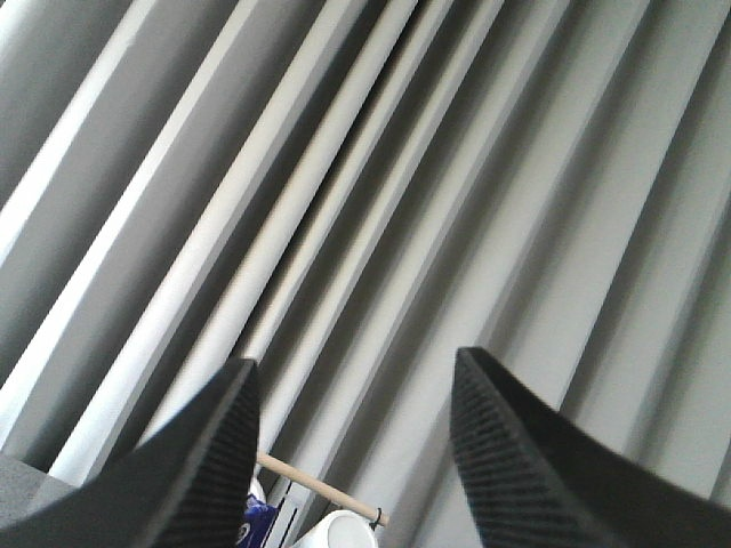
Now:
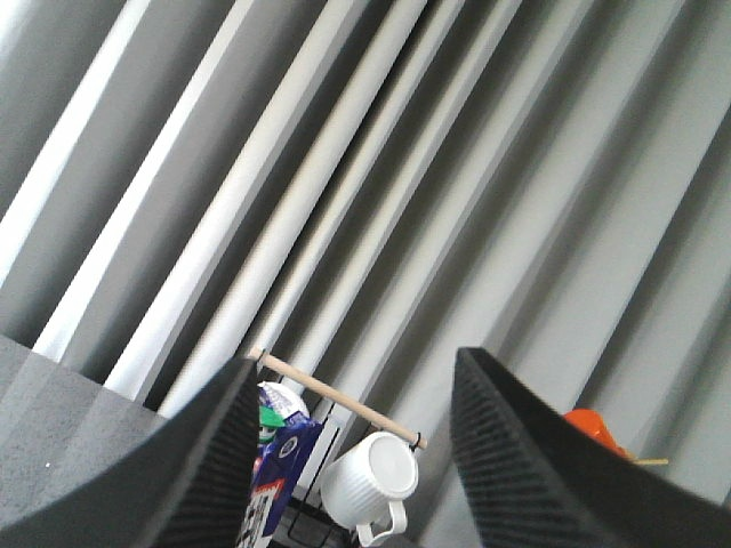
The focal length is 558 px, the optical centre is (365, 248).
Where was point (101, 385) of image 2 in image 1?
[46, 472]
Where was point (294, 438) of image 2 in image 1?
[246, 525]
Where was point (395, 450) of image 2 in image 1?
[355, 529]
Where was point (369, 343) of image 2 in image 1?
[328, 415]
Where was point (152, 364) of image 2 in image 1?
[100, 449]
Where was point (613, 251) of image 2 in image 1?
[561, 314]
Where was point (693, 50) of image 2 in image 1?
[621, 125]
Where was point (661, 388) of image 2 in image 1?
[617, 448]
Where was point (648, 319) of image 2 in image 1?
[599, 379]
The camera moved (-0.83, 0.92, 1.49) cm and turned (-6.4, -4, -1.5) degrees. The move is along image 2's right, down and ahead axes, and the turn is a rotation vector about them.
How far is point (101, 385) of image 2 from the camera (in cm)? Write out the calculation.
Match in image 1: (46, 472)
Lens distortion: small
Without the rotation = (46, 472) rotated by (6.4, 4, 1.5) degrees = (101, 389)
Disparity in y = 389 − 385 = 4 px, too small to triangulate
Estimated depth ≈ 78.1 cm
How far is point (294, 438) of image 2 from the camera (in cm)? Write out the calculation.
Match in image 1: (246, 525)
Lens distortion: small
Without the rotation = (246, 525) rotated by (6.4, 4, 1.5) degrees = (285, 446)
Disparity in x = 285 − 294 = -9 px, too small to triangulate
Estimated depth ≈ 40.7 cm
